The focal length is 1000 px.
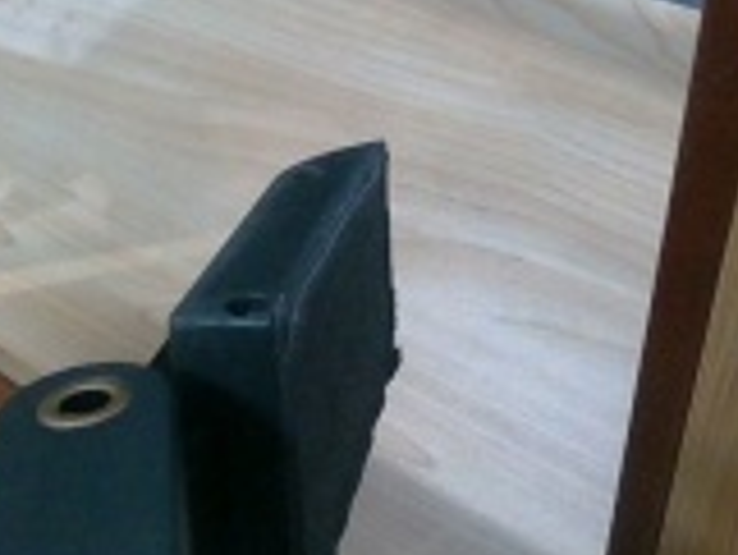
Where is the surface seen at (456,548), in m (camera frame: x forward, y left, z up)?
(0.264, -0.024, -0.069)

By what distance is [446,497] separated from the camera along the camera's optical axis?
272 mm

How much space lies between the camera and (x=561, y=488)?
0.866 ft

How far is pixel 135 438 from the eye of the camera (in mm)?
71

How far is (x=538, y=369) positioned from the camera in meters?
0.285

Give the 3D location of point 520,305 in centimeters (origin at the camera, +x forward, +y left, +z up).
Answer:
(29.9, -4.6, -0.8)

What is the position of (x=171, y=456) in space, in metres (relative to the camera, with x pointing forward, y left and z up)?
(0.070, 0.012, -0.012)

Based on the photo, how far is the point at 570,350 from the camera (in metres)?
0.286

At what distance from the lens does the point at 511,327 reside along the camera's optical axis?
0.296m

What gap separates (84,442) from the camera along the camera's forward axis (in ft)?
0.234

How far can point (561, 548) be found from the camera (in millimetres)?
256

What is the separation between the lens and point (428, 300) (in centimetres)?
31.0
